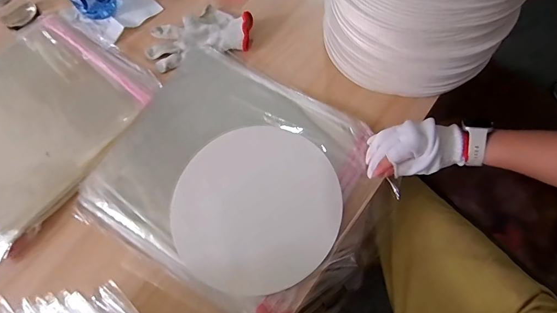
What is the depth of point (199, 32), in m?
0.608
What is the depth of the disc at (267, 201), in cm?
50.4
